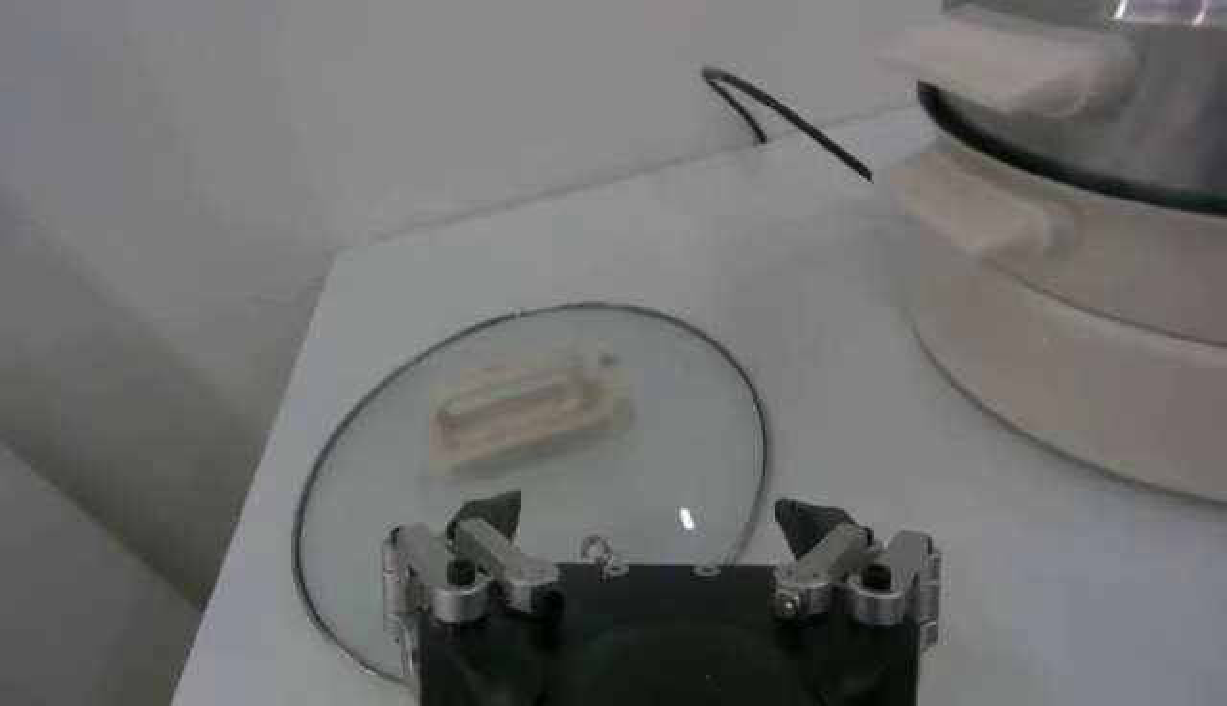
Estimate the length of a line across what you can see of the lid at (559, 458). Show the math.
Physical size ≈ 28.3 cm
Opposite edges: (293, 554), (754, 389)
Size in the image = √((754 − 293)² + (554 − 389)²) = 490 px
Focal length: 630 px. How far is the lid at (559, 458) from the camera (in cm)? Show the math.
Depth = focal length × physical size ÷ size in the image = 630 × 28.3 ÷ 490 = 36.4 cm
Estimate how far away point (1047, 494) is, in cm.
30.4
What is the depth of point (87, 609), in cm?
57.4
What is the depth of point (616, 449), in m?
0.365
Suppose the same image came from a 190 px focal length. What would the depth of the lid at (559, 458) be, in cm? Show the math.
Depth = focal length × physical size ÷ size in the image = 190 × 28.3 ÷ 490 = 11.0 cm
